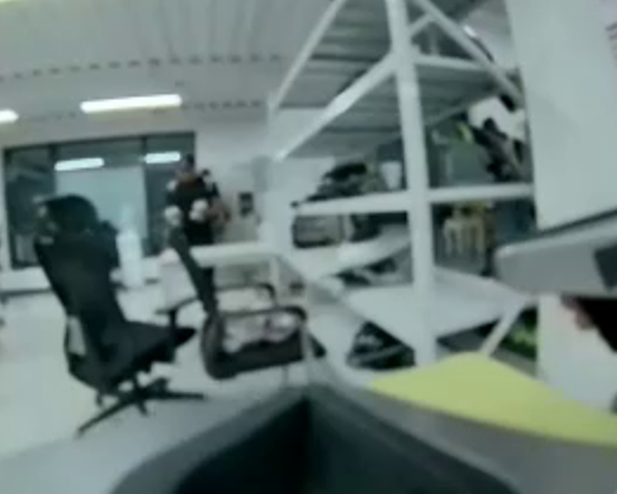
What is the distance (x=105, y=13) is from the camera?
2.46m

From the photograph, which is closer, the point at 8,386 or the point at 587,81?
the point at 587,81

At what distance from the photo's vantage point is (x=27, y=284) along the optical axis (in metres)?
4.68

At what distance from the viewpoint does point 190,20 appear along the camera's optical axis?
2866mm

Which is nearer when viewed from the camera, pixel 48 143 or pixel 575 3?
pixel 575 3

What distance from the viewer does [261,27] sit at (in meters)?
3.20

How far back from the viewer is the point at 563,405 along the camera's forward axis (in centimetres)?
48.7

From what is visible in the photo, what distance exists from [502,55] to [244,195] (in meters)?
4.11

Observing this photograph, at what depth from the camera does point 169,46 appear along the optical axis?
3.31 m

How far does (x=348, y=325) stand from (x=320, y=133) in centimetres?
130.1

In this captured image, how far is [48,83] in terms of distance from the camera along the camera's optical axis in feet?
10.97

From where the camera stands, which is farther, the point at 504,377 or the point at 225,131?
the point at 225,131

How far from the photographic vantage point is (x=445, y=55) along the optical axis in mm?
1093

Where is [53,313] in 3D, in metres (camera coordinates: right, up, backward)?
(-3.066, -0.857, -3.729)

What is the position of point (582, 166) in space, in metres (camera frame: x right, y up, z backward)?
(0.818, 0.223, -0.888)

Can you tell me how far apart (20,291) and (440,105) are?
622.7cm

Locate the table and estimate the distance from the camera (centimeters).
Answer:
[521, 400], 53.3 centimeters

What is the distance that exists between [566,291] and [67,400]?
2517 mm
